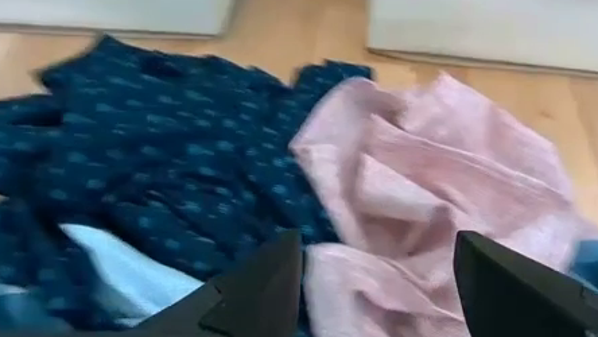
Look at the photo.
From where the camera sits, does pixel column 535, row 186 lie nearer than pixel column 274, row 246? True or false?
false
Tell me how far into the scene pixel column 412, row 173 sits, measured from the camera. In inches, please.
Pixel column 412, row 173 has a depth from the camera of 10.5 in.
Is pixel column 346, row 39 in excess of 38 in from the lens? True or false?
false
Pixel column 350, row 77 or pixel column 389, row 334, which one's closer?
Pixel column 389, row 334 and pixel column 350, row 77 differ in depth, and the closer of them is pixel column 389, row 334.
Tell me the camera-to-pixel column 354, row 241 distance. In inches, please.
The range from the camera to pixel column 354, row 241 is 9.5 in.
